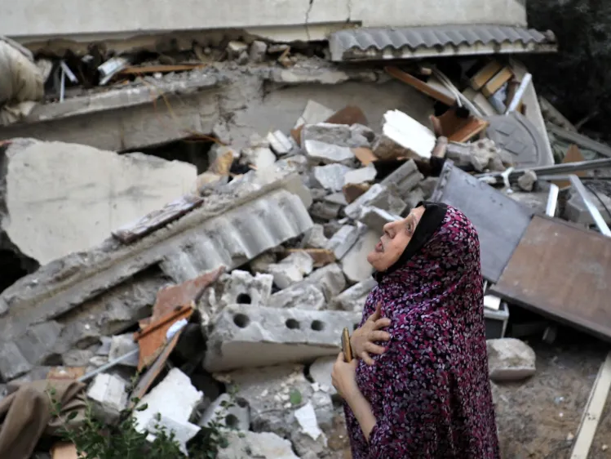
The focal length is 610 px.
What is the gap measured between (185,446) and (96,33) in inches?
187

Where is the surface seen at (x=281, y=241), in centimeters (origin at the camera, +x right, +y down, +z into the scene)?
(-19, 10, 502)

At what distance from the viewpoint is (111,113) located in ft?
21.2

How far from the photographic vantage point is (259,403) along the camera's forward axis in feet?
12.8

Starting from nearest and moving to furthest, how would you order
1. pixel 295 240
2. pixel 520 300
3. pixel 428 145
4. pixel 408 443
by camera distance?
1. pixel 408 443
2. pixel 520 300
3. pixel 295 240
4. pixel 428 145

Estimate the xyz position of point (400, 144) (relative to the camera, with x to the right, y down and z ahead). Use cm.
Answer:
(94, -84, 606)

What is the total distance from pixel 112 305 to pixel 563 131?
295 inches

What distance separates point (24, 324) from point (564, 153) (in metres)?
7.22

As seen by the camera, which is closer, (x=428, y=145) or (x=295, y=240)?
(x=295, y=240)

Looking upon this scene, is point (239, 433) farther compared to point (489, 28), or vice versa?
point (489, 28)

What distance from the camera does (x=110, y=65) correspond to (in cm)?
662

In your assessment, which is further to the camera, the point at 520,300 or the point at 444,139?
the point at 444,139

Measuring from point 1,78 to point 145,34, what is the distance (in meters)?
1.82

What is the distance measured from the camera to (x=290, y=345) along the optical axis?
13.0ft

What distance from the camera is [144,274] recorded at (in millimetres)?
4575

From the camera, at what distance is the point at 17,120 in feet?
19.1

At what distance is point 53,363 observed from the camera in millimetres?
4053

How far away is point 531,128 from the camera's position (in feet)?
24.2

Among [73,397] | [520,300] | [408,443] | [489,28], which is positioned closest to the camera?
[408,443]

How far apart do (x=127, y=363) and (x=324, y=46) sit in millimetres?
5315

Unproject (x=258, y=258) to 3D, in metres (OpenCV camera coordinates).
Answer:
(-0.38, 0.24, 4.98)

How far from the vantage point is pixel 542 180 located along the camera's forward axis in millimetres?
5854

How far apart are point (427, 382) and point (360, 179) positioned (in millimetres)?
4130
